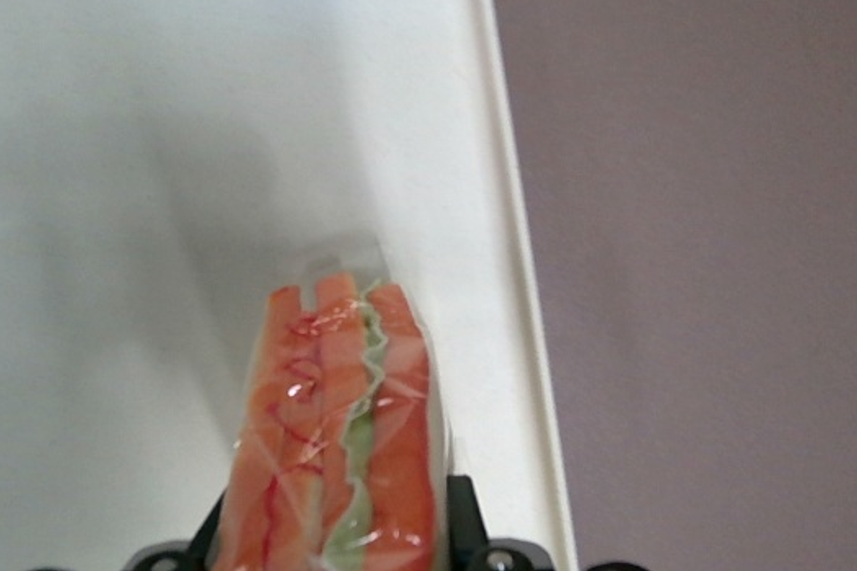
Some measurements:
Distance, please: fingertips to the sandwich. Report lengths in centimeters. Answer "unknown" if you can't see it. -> 2.2 cm.
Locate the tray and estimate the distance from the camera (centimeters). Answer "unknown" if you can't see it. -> (110, 138), 21.0 cm
